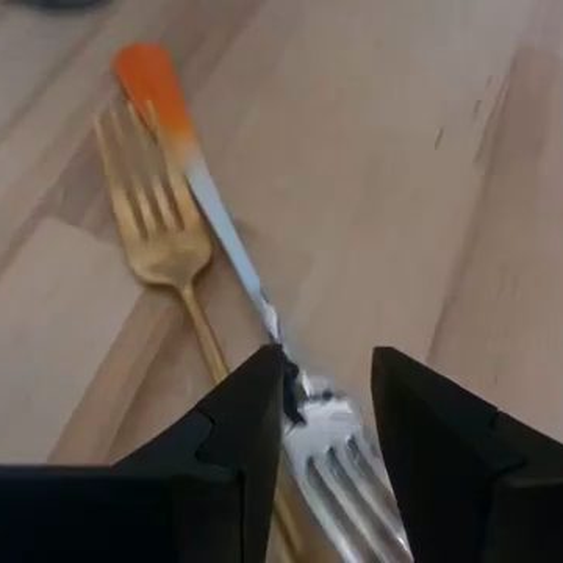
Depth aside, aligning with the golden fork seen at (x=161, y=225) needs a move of 5.2 cm left and 1.6 cm up.
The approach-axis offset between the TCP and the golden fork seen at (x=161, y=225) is 7.0 cm.
